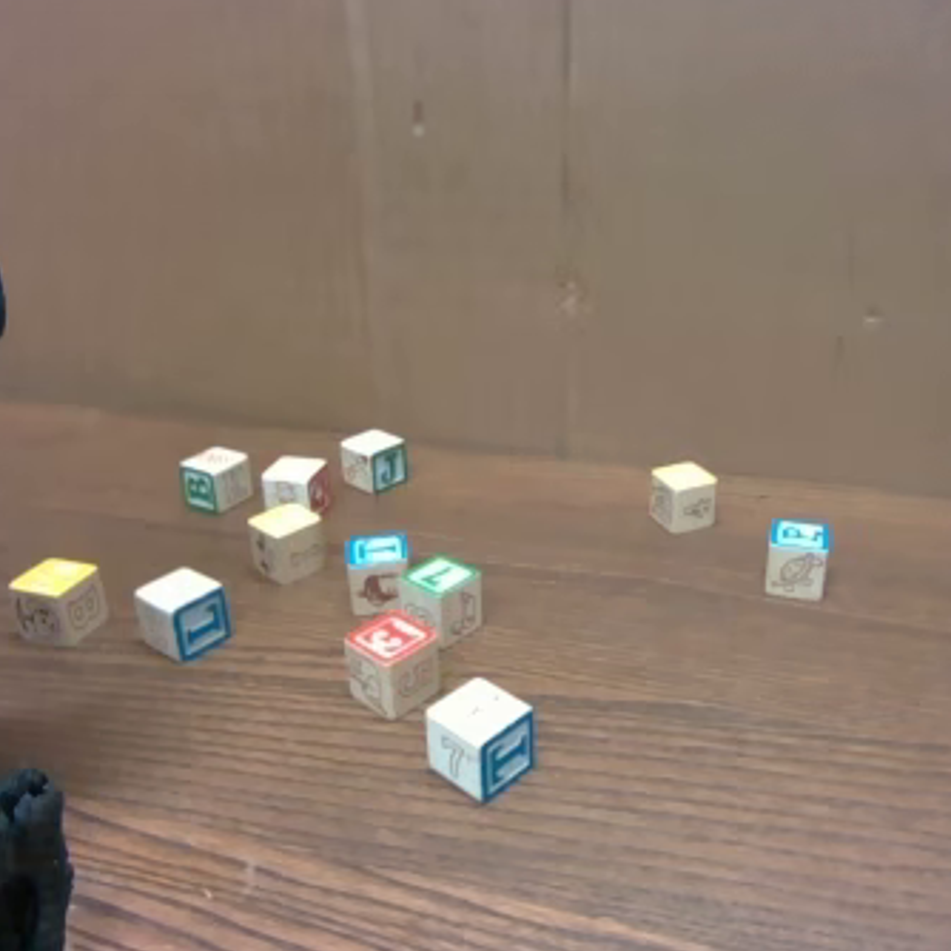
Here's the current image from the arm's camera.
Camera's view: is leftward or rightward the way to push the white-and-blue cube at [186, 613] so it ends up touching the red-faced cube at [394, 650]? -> rightward
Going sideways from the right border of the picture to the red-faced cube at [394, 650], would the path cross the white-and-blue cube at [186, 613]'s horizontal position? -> no
